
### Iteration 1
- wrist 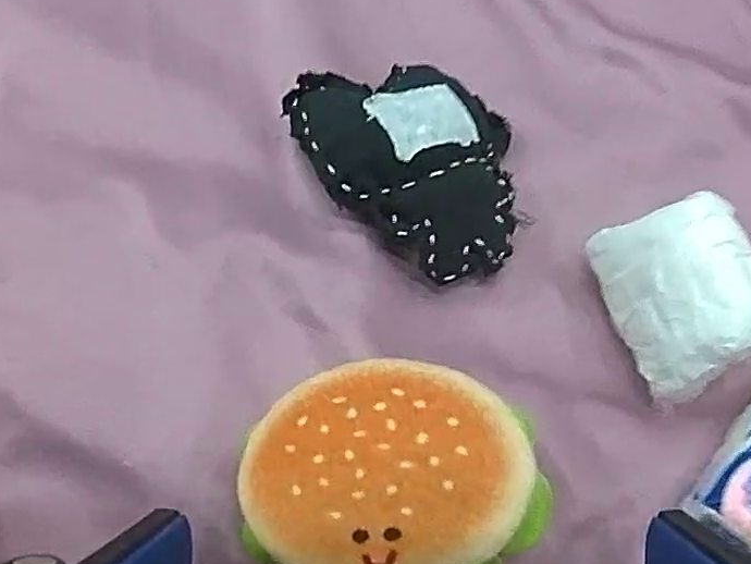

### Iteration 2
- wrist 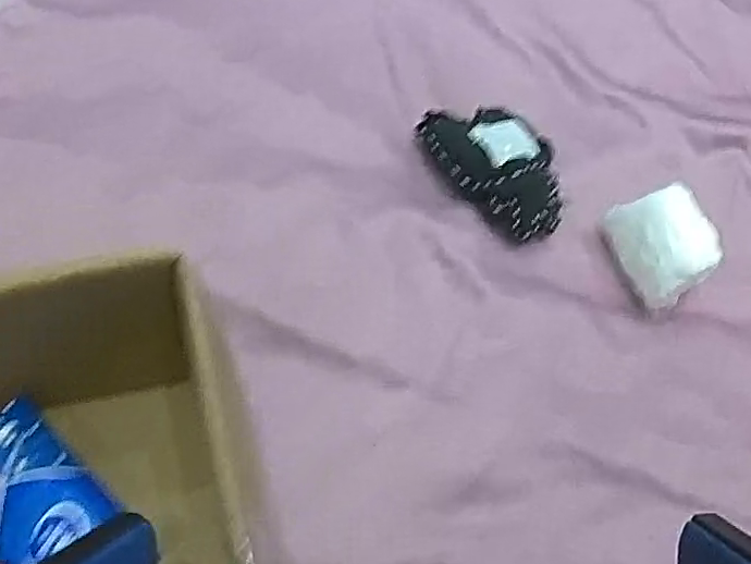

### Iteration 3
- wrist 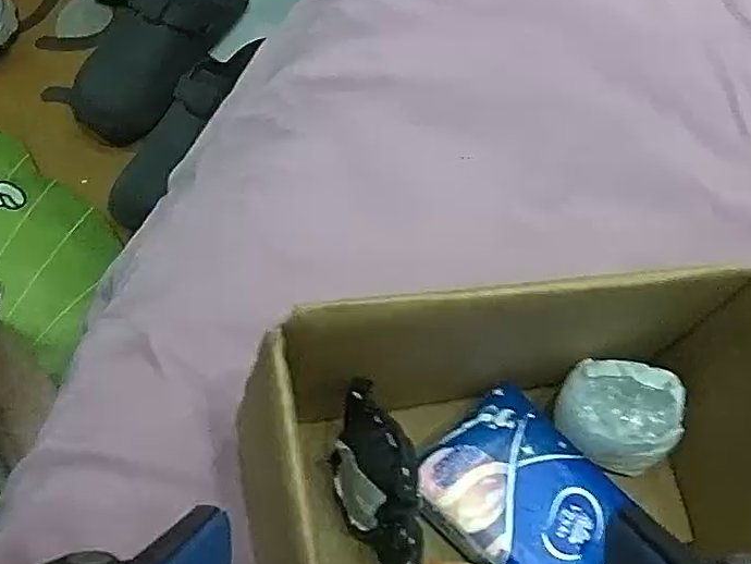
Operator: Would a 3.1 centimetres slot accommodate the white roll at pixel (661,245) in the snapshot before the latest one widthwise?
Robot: No
